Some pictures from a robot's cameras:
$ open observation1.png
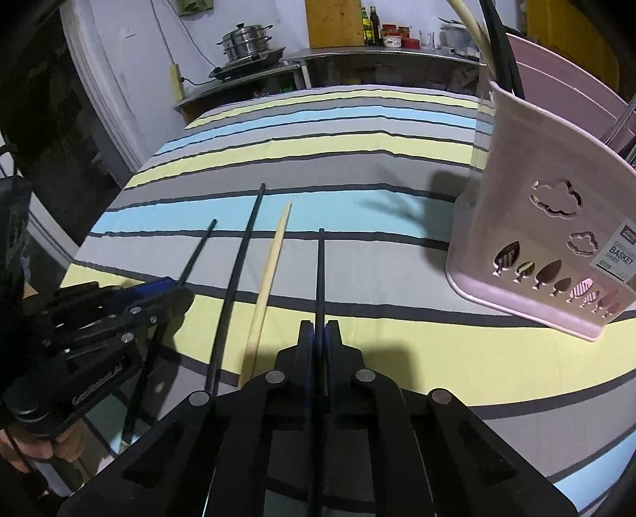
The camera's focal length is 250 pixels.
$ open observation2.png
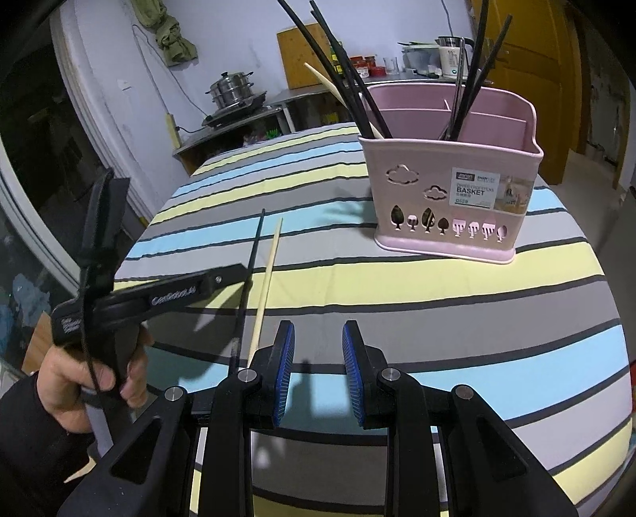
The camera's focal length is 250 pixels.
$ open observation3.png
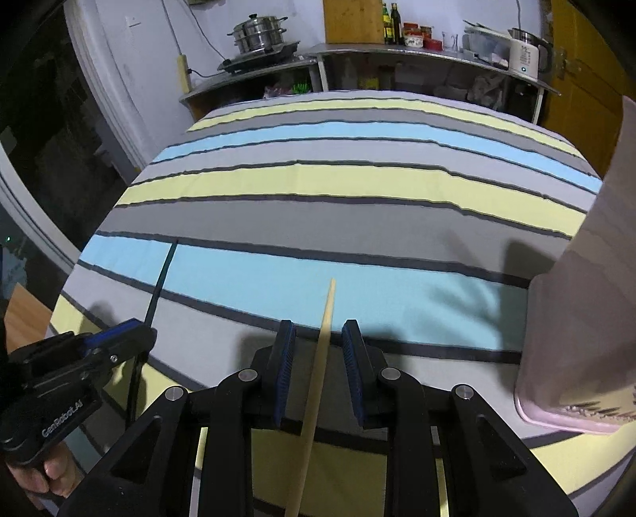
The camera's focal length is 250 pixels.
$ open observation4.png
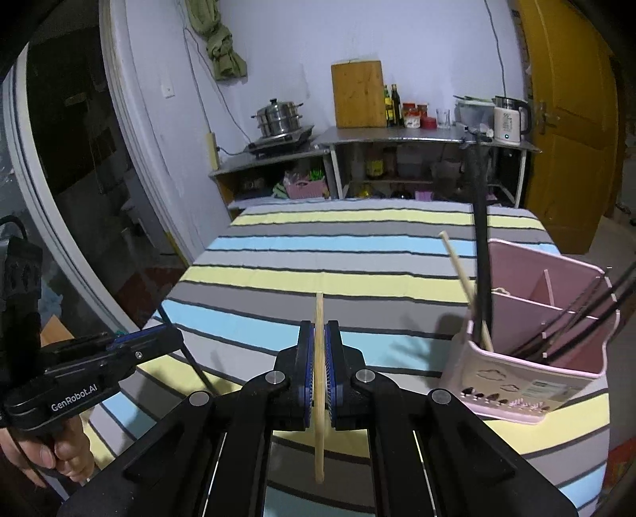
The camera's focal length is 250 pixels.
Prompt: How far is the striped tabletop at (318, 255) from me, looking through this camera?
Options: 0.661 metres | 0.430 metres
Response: 0.430 metres

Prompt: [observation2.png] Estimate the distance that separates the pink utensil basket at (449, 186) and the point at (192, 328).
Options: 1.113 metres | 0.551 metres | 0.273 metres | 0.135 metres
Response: 0.273 metres

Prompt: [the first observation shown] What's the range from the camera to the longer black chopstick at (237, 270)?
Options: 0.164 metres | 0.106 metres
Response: 0.164 metres

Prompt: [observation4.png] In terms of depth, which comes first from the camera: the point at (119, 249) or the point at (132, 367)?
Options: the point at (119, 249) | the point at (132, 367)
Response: the point at (132, 367)

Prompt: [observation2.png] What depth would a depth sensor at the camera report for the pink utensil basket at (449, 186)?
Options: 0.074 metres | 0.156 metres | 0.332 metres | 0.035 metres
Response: 0.156 metres

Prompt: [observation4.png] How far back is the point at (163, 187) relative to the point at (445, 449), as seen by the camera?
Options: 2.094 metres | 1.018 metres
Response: 1.018 metres

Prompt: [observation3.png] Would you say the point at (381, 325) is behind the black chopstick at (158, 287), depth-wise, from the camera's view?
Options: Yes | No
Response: No

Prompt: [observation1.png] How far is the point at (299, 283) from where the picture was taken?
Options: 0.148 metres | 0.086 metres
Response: 0.148 metres

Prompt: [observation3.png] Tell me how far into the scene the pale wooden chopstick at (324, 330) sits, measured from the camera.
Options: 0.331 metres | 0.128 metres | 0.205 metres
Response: 0.128 metres

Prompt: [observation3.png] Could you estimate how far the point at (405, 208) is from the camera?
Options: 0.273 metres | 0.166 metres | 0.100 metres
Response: 0.166 metres

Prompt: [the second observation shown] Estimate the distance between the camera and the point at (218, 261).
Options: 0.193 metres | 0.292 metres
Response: 0.292 metres

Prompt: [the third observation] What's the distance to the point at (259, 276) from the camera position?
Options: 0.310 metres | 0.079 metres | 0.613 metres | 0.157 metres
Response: 0.157 metres

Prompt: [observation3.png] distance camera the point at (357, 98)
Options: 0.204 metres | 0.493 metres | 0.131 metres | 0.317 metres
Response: 0.317 metres

